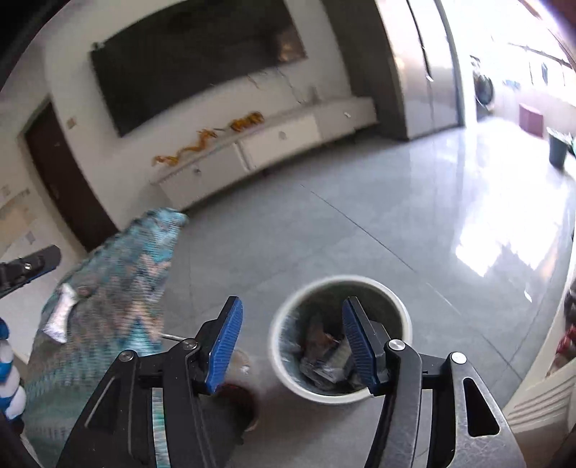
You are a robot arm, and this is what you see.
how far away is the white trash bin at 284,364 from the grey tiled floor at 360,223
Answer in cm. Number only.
72.9
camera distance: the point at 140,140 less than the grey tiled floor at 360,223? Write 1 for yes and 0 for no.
0
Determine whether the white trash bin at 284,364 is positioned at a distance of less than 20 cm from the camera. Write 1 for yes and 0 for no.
0
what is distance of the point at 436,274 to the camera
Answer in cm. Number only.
63.3
